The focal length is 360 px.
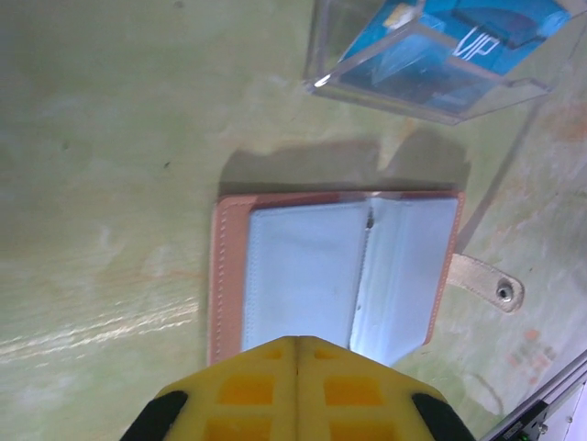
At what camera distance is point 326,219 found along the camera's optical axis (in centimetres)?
15.0

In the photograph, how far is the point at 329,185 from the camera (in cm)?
16.0

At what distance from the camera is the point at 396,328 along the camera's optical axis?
19.9 cm

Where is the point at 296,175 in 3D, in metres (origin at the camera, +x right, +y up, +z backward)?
(0.001, 0.018, -0.148)

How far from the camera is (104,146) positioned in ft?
0.345

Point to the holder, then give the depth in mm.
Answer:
(321, 277), 157 mm

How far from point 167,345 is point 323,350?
3.11 inches

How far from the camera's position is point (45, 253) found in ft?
0.342

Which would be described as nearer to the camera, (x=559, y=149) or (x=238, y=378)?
(x=238, y=378)

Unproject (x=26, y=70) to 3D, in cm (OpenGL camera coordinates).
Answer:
(-6.8, 3.8, -9.1)

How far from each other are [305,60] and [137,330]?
11.6 centimetres

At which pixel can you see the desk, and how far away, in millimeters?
(111, 138), 106 millimeters

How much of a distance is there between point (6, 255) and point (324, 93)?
119 mm

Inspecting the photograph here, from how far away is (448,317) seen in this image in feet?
0.856

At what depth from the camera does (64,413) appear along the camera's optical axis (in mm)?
120

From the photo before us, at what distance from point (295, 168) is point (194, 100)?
4.8 centimetres

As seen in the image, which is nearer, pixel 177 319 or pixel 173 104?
pixel 173 104

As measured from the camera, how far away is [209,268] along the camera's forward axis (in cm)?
13.7

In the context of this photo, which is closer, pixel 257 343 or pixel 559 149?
pixel 257 343
